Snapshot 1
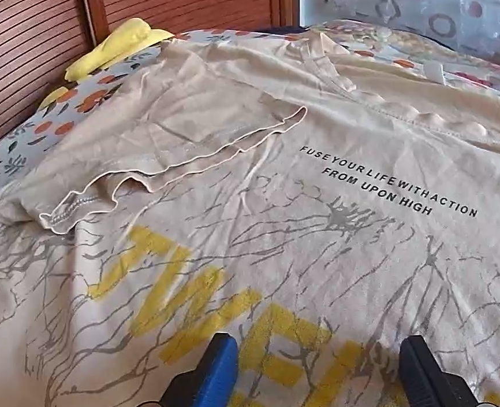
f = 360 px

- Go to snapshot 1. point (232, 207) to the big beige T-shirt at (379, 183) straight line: 7.0 centimetres
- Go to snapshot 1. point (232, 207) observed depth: 16.7 centimetres
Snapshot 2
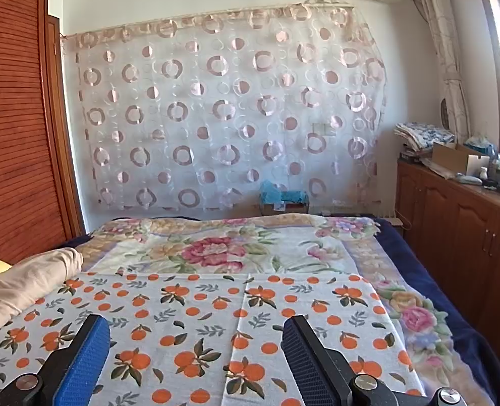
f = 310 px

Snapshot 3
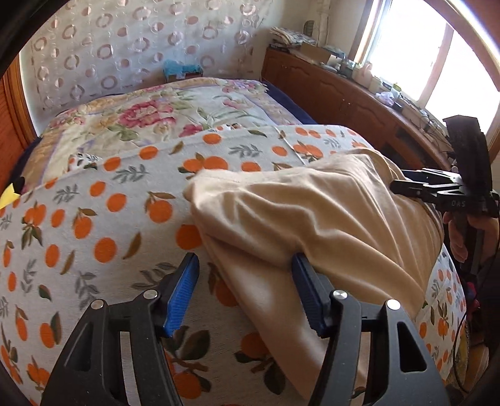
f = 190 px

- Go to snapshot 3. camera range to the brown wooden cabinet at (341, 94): 110.0 centimetres
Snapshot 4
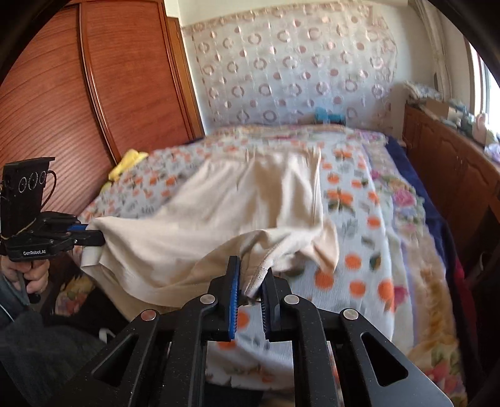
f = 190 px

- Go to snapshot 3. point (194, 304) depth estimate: 10.7 centimetres
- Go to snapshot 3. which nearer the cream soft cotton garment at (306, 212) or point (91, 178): The cream soft cotton garment at (306, 212)
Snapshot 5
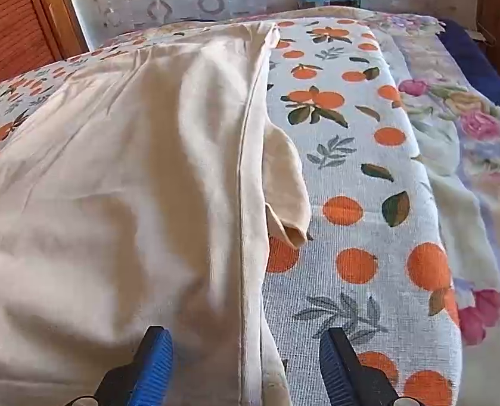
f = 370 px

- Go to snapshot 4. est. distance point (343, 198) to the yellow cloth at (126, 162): 89.8 centimetres
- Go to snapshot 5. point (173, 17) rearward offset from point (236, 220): 186.5 centimetres
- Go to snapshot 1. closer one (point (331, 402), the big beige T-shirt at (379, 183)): Point (331, 402)
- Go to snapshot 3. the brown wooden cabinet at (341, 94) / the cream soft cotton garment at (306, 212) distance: 146.4 centimetres
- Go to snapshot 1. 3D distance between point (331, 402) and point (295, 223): 7.8 centimetres
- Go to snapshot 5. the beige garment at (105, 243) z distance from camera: 17.1 centimetres
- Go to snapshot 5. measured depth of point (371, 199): 20.2 centimetres
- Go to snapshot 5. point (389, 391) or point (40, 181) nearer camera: Point (389, 391)
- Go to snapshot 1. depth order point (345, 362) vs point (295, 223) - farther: Point (295, 223)
